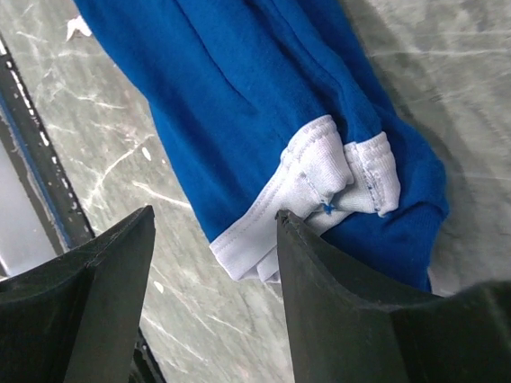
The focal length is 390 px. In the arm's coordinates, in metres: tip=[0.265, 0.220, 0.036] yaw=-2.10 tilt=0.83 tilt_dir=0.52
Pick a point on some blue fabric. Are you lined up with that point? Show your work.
Blue fabric: pixel (219, 26)
Where the gripper would land if it went straight down: (224, 210)
Error right in the picture ≈ -0.005 m
Error up in the picture ≈ 0.068 m
Picture right, in the arm's axes = (cos(yaw), sin(yaw)) = (cos(-2.10), sin(-2.10)) = (-0.505, -0.863)
Picture up, in the arm's axes = (-sin(yaw), cos(yaw)) = (0.863, -0.505)
Move = error right × picture right + error up × picture up = -0.005 × (-0.505, -0.863) + 0.068 × (0.863, -0.505) = (0.061, -0.030) m
New position = tip + move = (0.265, 0.220) + (0.061, -0.030) = (0.326, 0.190) m
Distance to move = √(0.061² + (-0.030)²) = 0.068 m
Lined up (within 0.02 m)? 0.068 ≥ 0.02, so no
